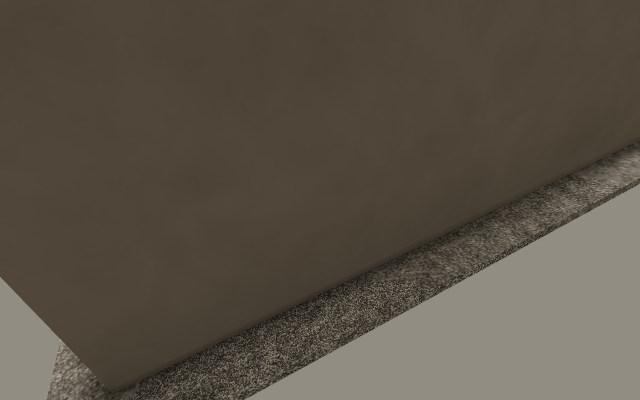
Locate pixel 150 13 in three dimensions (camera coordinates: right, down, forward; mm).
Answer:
(-363, -399, 704)

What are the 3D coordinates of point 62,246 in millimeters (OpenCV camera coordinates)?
(-657, 119, 841)

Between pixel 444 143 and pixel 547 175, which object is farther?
pixel 547 175

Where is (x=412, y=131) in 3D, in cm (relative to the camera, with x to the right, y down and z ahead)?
(33.1, -24.5, 117.9)

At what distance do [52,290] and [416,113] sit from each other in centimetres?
121.4

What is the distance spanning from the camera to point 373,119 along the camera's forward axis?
108.2cm

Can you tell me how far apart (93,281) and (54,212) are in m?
0.231

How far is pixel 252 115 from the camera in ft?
2.955

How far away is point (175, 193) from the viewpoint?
0.906 metres

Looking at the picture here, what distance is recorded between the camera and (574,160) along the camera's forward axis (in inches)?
70.00

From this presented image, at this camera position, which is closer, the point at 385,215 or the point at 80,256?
the point at 80,256

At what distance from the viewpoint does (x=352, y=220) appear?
1.251m

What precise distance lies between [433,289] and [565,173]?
113.0 cm

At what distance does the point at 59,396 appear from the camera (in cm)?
114.8

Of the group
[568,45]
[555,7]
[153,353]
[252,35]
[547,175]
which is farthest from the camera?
[547,175]

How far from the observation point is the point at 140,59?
734 mm

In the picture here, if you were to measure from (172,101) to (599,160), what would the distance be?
2252 millimetres

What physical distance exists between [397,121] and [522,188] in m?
0.965

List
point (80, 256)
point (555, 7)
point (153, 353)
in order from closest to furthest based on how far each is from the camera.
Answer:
point (80, 256) < point (153, 353) < point (555, 7)

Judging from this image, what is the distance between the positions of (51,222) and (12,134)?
0.728 feet

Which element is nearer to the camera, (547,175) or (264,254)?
(264,254)

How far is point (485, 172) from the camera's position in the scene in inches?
58.24

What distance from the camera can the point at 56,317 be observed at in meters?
0.919
